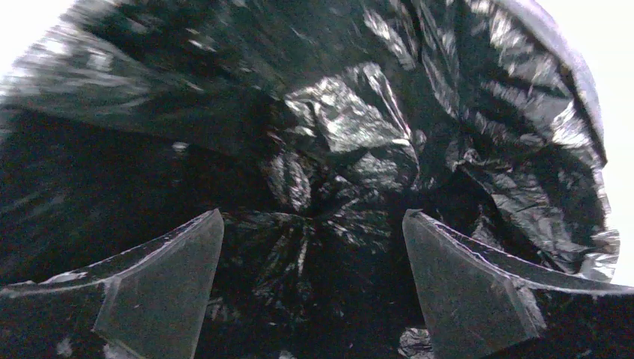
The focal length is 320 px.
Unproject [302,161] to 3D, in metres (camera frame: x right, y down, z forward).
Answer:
(-0.012, -0.017, 0.288)

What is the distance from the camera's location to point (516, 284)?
0.220 feet

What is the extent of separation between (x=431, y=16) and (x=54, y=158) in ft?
0.50

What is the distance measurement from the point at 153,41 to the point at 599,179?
0.571 feet

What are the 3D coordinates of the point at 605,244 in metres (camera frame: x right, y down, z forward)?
(0.109, 0.024, 0.120)

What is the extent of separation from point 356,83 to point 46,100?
0.13 m

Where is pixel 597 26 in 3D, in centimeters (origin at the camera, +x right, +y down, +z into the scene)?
(25.1, -13.7, 28.5)

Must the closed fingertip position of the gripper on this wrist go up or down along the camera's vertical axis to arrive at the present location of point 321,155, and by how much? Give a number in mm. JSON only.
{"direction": "up", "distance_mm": 32}

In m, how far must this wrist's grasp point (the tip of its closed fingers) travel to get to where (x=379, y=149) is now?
0.06

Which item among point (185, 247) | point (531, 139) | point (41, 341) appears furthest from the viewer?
point (531, 139)

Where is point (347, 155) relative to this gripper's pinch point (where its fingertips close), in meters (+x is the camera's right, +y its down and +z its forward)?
(0.020, -0.031, 0.038)

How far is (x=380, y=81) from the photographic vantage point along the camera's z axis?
6.42 inches

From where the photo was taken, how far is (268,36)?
5.59 inches

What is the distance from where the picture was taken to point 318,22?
0.466 ft

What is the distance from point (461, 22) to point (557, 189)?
0.08 m

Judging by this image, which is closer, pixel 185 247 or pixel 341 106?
pixel 185 247

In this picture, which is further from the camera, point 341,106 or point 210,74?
point 341,106

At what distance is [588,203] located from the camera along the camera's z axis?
12.3 cm

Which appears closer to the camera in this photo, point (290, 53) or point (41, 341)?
point (41, 341)

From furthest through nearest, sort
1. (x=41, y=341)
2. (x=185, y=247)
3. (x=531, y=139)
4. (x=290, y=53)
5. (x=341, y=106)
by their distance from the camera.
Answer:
(x=341, y=106), (x=290, y=53), (x=531, y=139), (x=185, y=247), (x=41, y=341)

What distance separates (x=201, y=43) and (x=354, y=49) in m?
0.07

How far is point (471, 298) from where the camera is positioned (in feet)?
0.28

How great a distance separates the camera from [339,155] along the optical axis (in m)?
0.19

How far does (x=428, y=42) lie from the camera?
0.456 ft

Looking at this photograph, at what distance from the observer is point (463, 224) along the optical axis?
0.16m

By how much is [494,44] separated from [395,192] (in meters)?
0.09

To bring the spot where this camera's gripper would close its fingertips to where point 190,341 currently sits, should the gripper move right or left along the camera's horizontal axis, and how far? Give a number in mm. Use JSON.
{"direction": "left", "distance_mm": 42}
